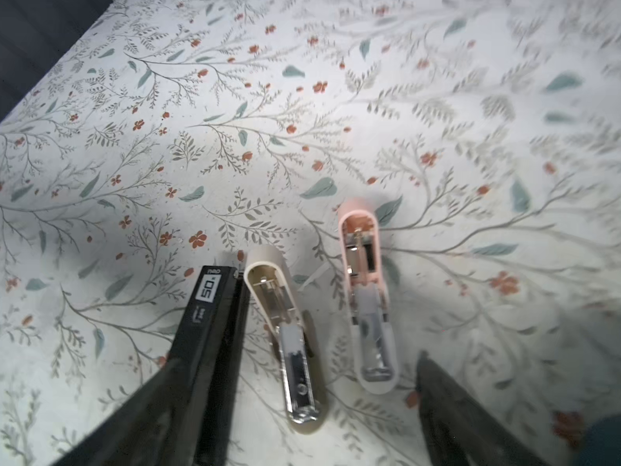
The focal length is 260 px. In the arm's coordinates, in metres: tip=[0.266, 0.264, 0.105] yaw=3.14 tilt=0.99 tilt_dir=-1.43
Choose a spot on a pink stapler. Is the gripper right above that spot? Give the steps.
Pink stapler: pixel (367, 296)
Where the gripper would land: (330, 376)
Gap right in the picture ~ 0.029 m
Gap up in the picture ~ 0.042 m
Picture right, in the arm's axes = (cos(yaw), sin(yaw)) = (cos(3.14), sin(3.14)) = (-1.000, 0.002)
Picture up, in the arm's axes = (-sin(yaw), cos(yaw)) = (-0.002, -1.000)
Move = gap right * picture right + gap up * picture up = 0.029 * (-1.000, 0.002) + 0.042 * (-0.002, -1.000) = (-0.029, -0.042) m
New position = tip + move = (0.266, 0.264) + (-0.029, -0.042) = (0.237, 0.222) m
Distance to move = sqrt((-0.029)**2 + (-0.042)**2) = 0.051 m
Lined up (within 0.02 m)? 0.051 >= 0.02, so no
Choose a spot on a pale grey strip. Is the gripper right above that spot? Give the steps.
Pale grey strip: pixel (290, 342)
Where the gripper would land: (330, 376)
Gap right in the picture ~ -0.023 m
Gap up in the picture ~ 0.019 m
Picture right, in the arm's axes = (cos(yaw), sin(yaw)) = (cos(3.14), sin(3.14)) = (-1.000, 0.002)
Picture up, in the arm's axes = (-sin(yaw), cos(yaw)) = (-0.002, -1.000)
Move = gap right * picture right + gap up * picture up = -0.023 * (-1.000, 0.002) + 0.019 * (-0.002, -1.000) = (0.023, -0.019) m
New position = tip + move = (0.266, 0.264) + (0.023, -0.019) = (0.289, 0.245) m
Distance to move = sqrt(0.023**2 + (-0.019)**2) = 0.030 m
Lined up (within 0.02 m)? 0.030 >= 0.02, so no
